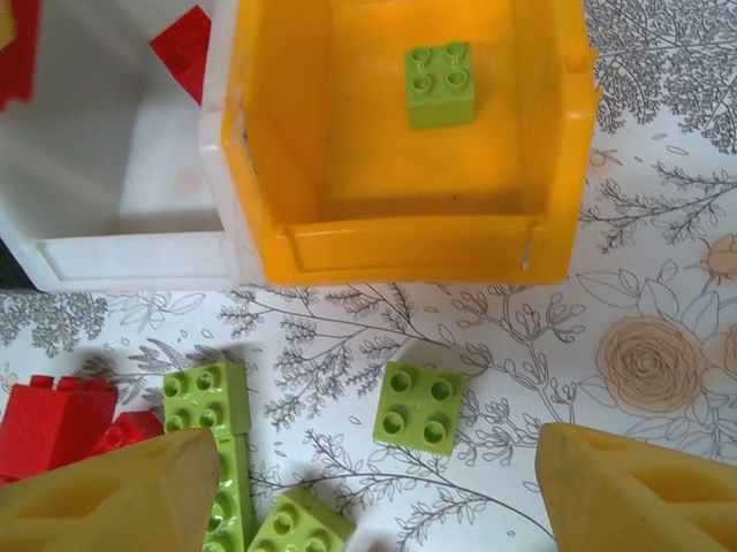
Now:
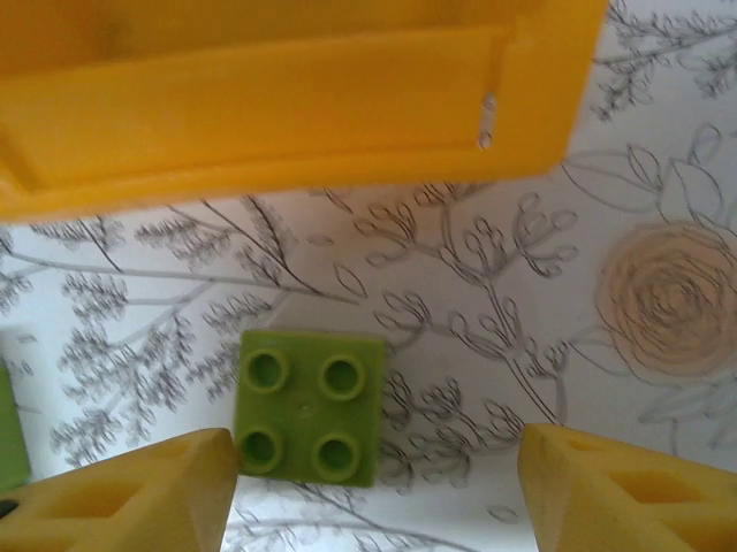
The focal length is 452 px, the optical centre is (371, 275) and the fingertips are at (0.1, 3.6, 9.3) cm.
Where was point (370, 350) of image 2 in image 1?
[457, 378]
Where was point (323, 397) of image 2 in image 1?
[429, 400]
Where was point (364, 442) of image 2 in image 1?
[449, 428]
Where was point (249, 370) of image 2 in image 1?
[391, 382]
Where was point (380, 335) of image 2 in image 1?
[463, 370]
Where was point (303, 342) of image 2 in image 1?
[421, 370]
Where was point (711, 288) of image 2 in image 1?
[670, 358]
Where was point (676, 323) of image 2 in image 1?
[647, 378]
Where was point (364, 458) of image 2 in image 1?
[448, 438]
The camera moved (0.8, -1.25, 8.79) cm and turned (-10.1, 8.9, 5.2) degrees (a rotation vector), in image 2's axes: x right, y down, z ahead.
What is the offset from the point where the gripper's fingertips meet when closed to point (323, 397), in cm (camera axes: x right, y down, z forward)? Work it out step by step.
Same point in image 1: (429, 400)
Lens distortion: small
Without the rotation = (429, 400) rotated by (10.1, -8.9, -5.2) degrees = (365, 314)
Parallax in y = 314 - 397 = -83 px
Pixels from centre = 314 - 275 = 39 px
Depth = (focal length · move down - pixels from centre · move ahead) / parallax = (452 · (-1.25) - 39 · 8.79) / (-83) = (-565 - 342.81) / (-83) = -907.81 / (-83) = 10.9 cm
Right of the camera = (x - centre x) · depth / focal length = (323 - 371) · 10.9 / 452 = -1.2 cm
Down from the camera = (y - centre y) · depth / focal length = (397 - 275) · 10.9 / 452 = 2.9 cm
Offset = (right, down, depth) - fingertips = (-1.2, 2.9, 10.9) - (0.1, 3.6, 9.3) = (-1.3, -0.7, 1.6) cm
Is that point where the fingertips would close? no
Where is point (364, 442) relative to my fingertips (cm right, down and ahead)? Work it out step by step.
Same point in image 1: (449, 428)
Lens distortion: small
Without the rotation = (449, 428) rotated by (10.1, -8.9, -5.2) degrees = (385, 338)
Parallax in y = 338 - 442 = -104 px
Pixels from centre = 338 - 275 = 63 px
Depth = (focal length · move down - pixels from centre · move ahead) / parallax = (452 · (-1.25) - 63 · 8.79) / (-104) = (-565 - 553.77) / (-104) = -1118.77 / (-104) = 10.8 cm
Right of the camera = (x - centre x) · depth / focal length = (364 - 371) · 10.8 / 452 = -0.2 cm
Down from the camera = (y - centre y) · depth / focal length = (442 - 275) · 10.8 / 452 = 4.0 cm
Offset = (right, down, depth) - fingertips = (-0.2, 4.0, 10.8) - (0.1, 3.6, 9.3) = (-0.3, 0.4, 1.5) cm
Is that point where the fingertips would close? maybe
